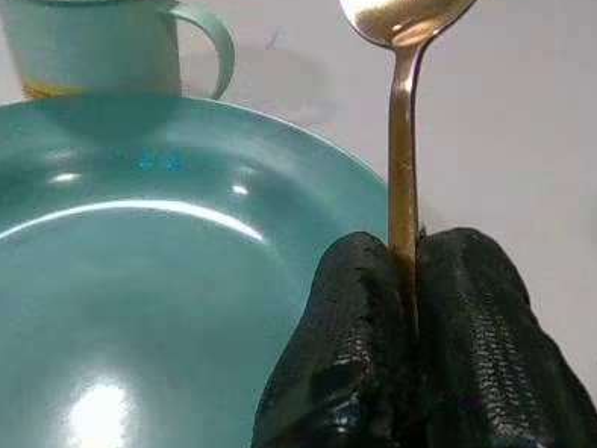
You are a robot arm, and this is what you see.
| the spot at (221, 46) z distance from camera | 10.6 inches |
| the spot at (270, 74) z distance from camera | 13.9 inches |
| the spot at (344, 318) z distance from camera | 2.8 inches |
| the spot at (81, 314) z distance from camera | 8.7 inches |
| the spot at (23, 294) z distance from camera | 8.9 inches |
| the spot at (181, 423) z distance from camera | 7.5 inches |
